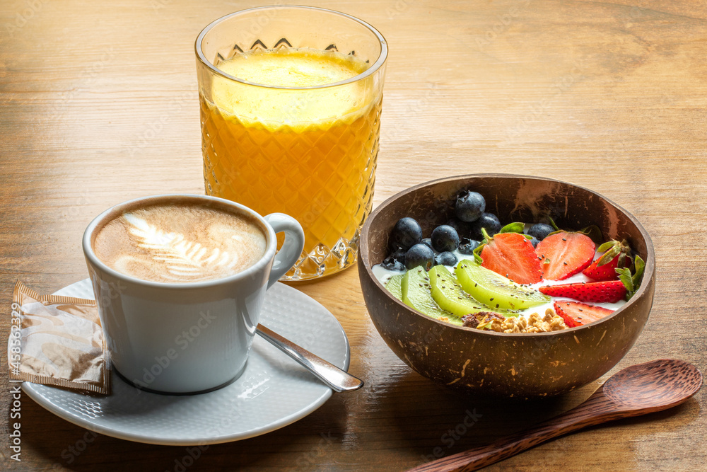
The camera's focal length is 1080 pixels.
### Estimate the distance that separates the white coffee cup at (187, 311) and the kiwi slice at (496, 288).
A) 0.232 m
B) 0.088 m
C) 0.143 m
C

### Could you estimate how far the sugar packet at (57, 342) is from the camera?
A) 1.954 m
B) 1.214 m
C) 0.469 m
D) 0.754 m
C

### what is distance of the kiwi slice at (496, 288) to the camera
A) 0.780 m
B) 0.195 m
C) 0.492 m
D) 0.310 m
C

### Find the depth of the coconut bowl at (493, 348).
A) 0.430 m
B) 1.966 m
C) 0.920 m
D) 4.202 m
A

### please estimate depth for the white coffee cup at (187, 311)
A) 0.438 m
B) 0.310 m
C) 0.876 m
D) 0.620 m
A

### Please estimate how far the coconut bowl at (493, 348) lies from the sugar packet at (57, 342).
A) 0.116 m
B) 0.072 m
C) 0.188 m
C

